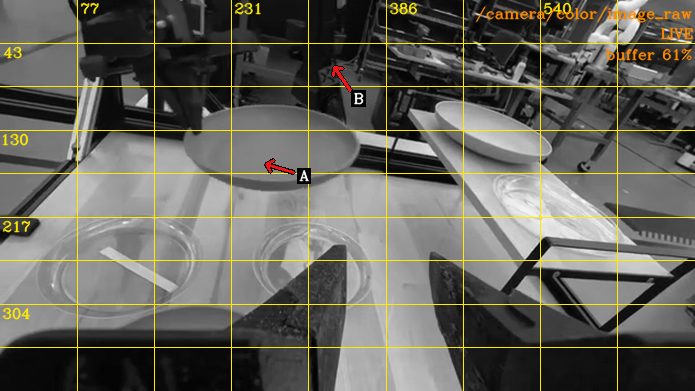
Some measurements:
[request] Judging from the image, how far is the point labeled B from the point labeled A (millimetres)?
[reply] 310 mm
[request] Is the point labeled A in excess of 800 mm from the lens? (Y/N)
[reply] N
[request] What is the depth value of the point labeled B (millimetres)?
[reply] 598 mm
